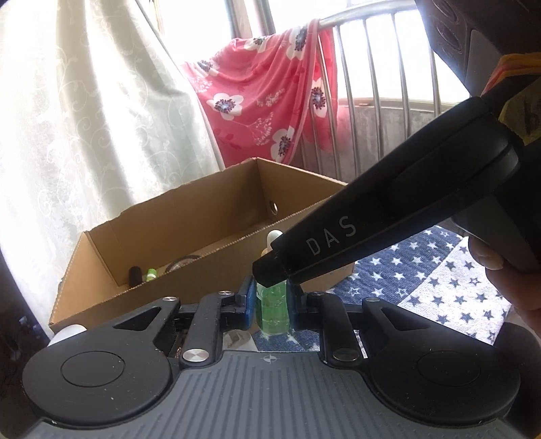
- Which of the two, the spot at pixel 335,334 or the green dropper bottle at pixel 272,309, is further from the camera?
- Comparing how far the spot at pixel 335,334 and the green dropper bottle at pixel 272,309 are from the camera, the farther is the green dropper bottle at pixel 272,309.
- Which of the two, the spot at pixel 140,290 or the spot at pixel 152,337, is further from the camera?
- Comparing how far the spot at pixel 140,290 and the spot at pixel 152,337 are from the camera, the farther is the spot at pixel 140,290.
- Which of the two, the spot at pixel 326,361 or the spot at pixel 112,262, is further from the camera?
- Comparing how far the spot at pixel 326,361 and the spot at pixel 112,262 are from the camera, the farther is the spot at pixel 112,262.
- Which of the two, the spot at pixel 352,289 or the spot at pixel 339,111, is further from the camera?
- Comparing how far the spot at pixel 352,289 and the spot at pixel 339,111 are from the camera, the farther is the spot at pixel 339,111.
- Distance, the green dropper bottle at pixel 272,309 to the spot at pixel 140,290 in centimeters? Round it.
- Between the green dropper bottle at pixel 272,309 and the spot at pixel 140,290, the distance is 10 centimeters.
